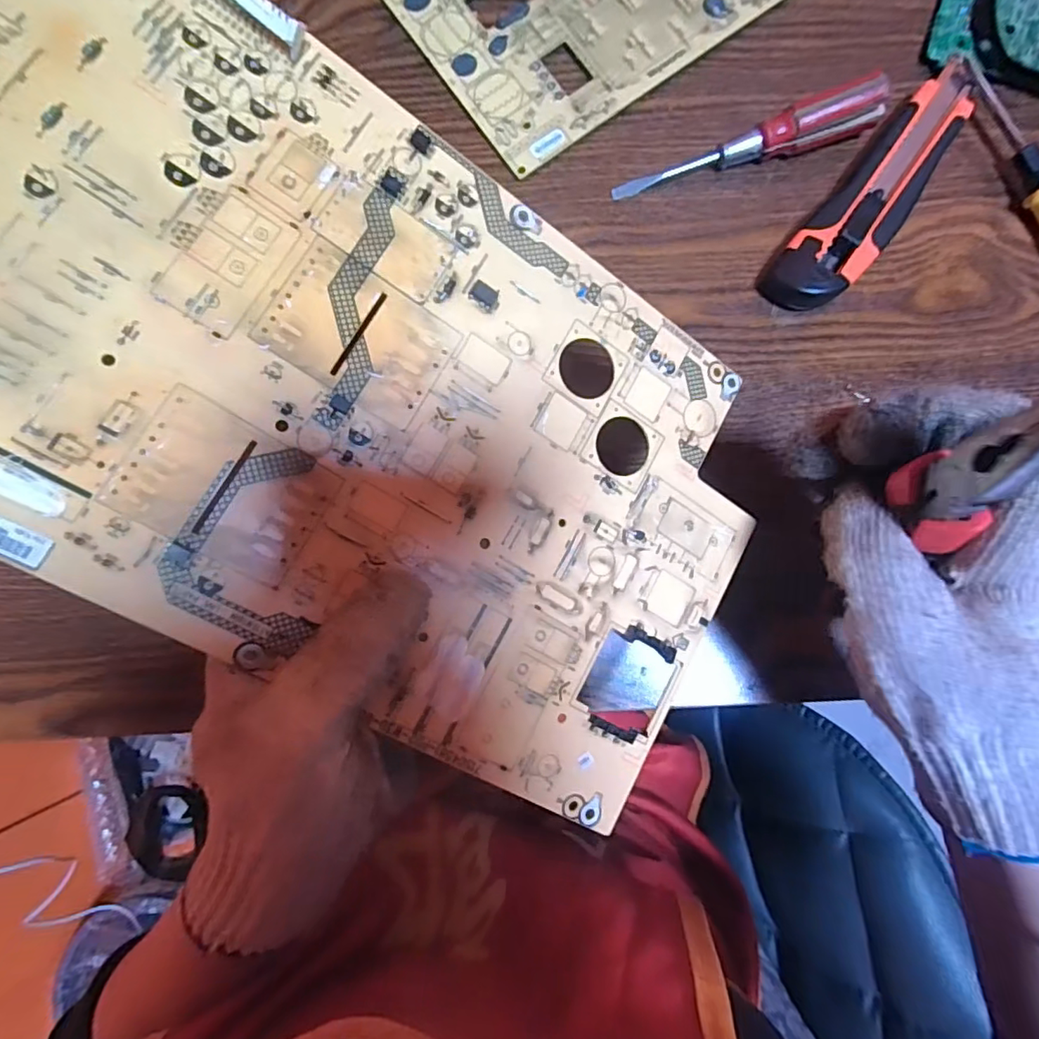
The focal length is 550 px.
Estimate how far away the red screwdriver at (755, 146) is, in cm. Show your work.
Edge pixels: (610, 195), (892, 95)
Physical size across the line of sight ≈ 15.8 cm
Apparent size = √((892 - 610)² + (195 - 95)²) = 299 px
Distance = focal length × physical size / apparent size = 550 × 15.8 / 299 = 29.1 cm
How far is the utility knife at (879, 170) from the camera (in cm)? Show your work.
Edge pixels: (972, 74), (775, 307)
Physical size across the line of sight ≈ 16.0 cm
Apparent size = √((972 - 775)² + (307 - 74)²) = 305 px
Distance = focal length × physical size / apparent size = 550 × 16.0 / 305 = 28.9 cm
